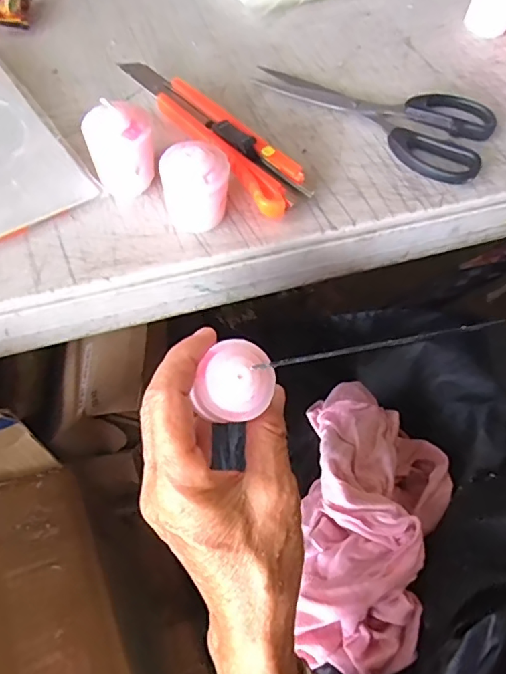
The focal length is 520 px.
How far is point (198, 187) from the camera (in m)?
0.286
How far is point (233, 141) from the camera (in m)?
0.335
